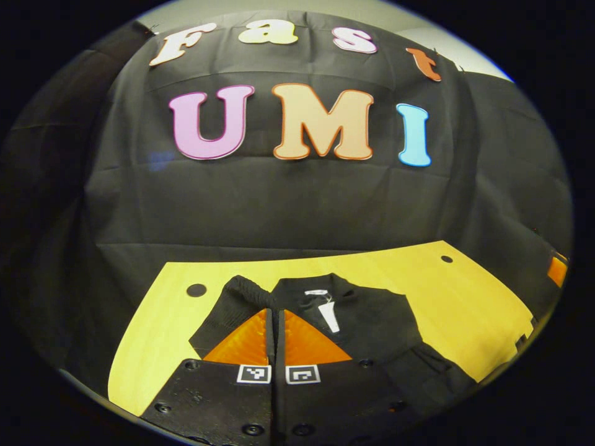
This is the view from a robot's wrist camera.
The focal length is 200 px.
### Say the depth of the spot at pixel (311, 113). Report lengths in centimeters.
Looks like 53.3 cm.

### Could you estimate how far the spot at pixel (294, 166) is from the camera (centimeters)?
60.1 cm.

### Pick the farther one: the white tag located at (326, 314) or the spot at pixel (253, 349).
Probably the white tag located at (326, 314).

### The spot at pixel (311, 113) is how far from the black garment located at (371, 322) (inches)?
It's about 25.8 in.

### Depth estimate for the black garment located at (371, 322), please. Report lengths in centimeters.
31.9 cm from the camera.

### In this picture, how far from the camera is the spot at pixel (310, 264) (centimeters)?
It's about 54.9 cm away.

